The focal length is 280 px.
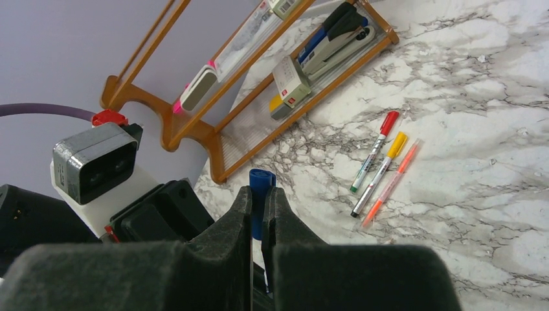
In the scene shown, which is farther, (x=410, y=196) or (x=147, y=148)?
(x=147, y=148)

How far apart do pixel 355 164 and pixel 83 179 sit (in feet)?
1.25

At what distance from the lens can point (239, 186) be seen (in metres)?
0.66

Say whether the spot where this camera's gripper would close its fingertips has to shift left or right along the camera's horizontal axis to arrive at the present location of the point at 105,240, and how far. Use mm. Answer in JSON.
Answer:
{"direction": "left", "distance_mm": 105}

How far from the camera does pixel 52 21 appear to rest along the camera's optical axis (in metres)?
0.57

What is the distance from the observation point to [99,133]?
0.574 feet

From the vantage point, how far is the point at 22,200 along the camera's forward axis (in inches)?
8.19

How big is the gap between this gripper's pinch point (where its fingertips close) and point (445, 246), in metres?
0.29

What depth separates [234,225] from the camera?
0.09m

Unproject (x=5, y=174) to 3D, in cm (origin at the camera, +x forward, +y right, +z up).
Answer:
(57.9, -56.5, -3.6)

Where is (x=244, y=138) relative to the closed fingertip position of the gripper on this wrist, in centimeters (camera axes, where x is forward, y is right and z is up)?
(56.3, -7.5, 6.7)

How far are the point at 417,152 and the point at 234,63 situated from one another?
1.205 ft

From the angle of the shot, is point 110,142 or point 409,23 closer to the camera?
point 110,142

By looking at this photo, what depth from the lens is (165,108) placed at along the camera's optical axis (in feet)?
2.24

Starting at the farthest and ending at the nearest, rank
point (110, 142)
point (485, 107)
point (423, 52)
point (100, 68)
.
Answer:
1. point (100, 68)
2. point (423, 52)
3. point (485, 107)
4. point (110, 142)

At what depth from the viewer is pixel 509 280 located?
0.28 metres

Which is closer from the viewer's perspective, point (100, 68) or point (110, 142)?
point (110, 142)

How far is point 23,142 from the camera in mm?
586

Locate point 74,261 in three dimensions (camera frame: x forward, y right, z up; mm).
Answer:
(33, -24, -12)

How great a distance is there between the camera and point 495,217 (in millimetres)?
309

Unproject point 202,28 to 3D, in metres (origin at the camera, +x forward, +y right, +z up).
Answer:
(0.763, -0.201, 0.351)

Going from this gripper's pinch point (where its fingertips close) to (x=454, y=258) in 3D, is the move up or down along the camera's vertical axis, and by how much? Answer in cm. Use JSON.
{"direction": "down", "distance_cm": 9.9}

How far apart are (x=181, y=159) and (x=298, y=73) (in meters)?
0.43

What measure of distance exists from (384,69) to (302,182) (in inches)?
9.73

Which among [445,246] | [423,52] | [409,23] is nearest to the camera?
[445,246]

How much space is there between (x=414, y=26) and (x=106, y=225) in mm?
529

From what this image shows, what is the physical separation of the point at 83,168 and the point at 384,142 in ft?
1.29
